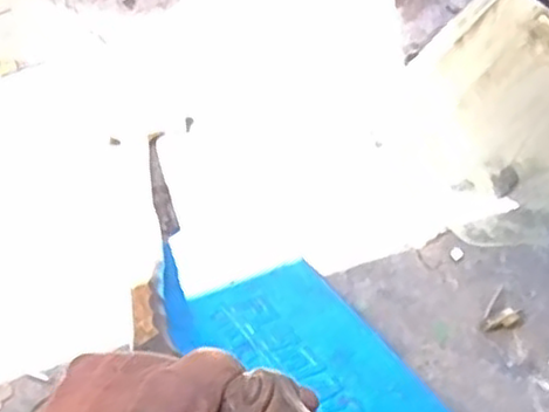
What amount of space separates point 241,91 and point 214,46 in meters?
0.091

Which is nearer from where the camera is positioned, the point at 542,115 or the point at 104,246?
the point at 542,115

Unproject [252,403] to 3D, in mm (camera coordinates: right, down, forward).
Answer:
(-6, 55, 220)

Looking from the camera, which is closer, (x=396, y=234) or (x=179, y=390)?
(x=179, y=390)

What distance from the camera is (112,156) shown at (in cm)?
79.3

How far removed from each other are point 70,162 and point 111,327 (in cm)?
17.9

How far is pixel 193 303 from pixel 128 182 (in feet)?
0.522

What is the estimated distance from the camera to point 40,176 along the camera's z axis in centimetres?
78.1

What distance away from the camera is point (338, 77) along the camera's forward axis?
34.31 inches

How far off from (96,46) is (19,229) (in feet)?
0.810

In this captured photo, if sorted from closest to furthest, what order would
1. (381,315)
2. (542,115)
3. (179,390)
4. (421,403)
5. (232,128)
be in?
(179,390) → (542,115) → (421,403) → (381,315) → (232,128)

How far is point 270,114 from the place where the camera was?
841 millimetres

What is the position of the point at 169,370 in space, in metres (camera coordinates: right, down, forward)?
(-0.031, 0.049, 0.235)

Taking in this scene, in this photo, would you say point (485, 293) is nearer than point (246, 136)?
Yes

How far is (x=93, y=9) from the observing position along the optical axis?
0.914 metres

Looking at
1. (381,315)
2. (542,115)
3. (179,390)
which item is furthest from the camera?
(381,315)

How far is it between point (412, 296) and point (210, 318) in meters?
0.193

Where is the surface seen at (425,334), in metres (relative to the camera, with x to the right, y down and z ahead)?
(0.136, 0.116, 0.723)

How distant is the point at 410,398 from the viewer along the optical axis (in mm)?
640

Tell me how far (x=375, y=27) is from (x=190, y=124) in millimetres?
254

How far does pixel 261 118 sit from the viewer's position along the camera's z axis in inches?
32.98

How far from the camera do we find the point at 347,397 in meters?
0.646

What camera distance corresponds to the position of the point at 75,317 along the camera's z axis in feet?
2.370
